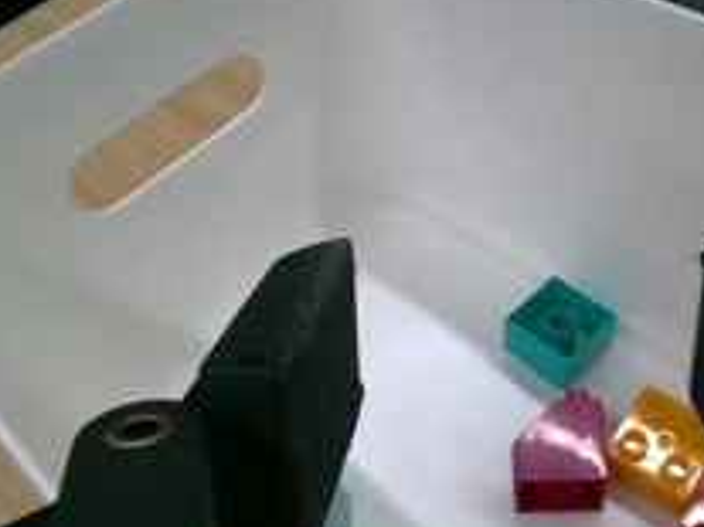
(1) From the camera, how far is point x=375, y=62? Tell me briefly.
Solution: From the lens, point x=375, y=62 is about 29.5 centimetres away.
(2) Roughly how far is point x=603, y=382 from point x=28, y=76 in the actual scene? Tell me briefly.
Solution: Measured in 3D, the distance from point x=603, y=382 to point x=28, y=76 is 22.1 centimetres.
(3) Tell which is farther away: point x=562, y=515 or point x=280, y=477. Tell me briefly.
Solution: Of point x=562, y=515 and point x=280, y=477, the one with the larger depth is point x=562, y=515.
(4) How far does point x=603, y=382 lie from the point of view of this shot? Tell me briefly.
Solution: Measured from the camera, point x=603, y=382 is 27.7 centimetres away.
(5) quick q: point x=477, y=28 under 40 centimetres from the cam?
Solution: Yes.
